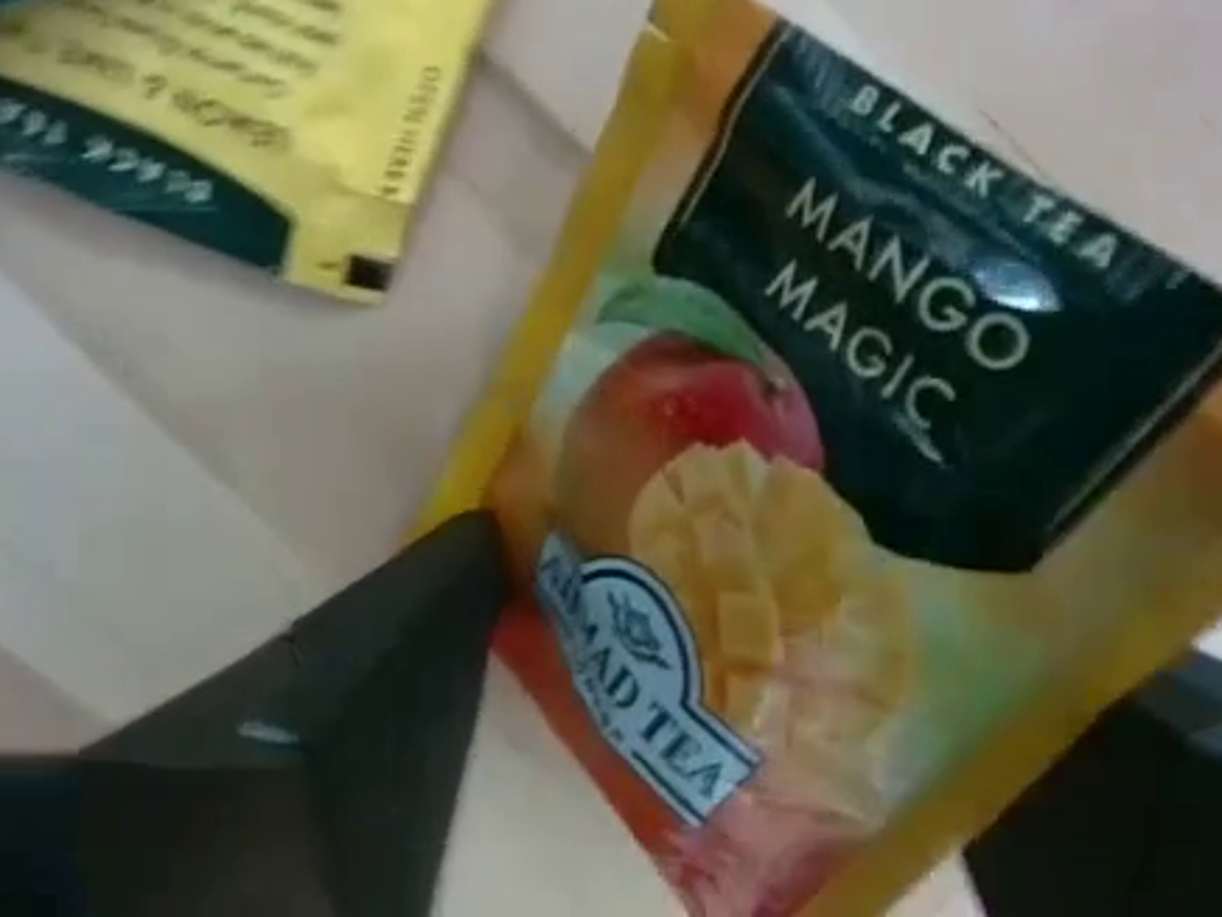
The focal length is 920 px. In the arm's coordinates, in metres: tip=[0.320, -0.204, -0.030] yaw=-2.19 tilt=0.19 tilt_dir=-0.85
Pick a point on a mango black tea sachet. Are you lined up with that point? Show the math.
Mango black tea sachet: at (912, 514)
Where the gripper would land: (700, 562)
Error right in the image: about 0.008 m
Error up in the image: about 0.019 m
Image right, in the arm's axes = (cos(yaw), sin(yaw)) = (cos(-2.19), sin(-2.19)) = (-0.580, -0.814)
Image up, in the arm's axes = (-sin(yaw), cos(yaw)) = (0.814, -0.580)
Move = error right * image right + error up * image up = 0.008 * (-0.580, -0.814) + 0.019 * (0.814, -0.580) = (0.011, -0.018) m
New position = tip + move = (0.320, -0.204) + (0.011, -0.018) = (0.331, -0.222) m
Length of the move = sqrt(0.011^2 + (-0.018)^2) = 0.021 m
Lined up (within 0.02 m)? 0.021 >= 0.02, so no
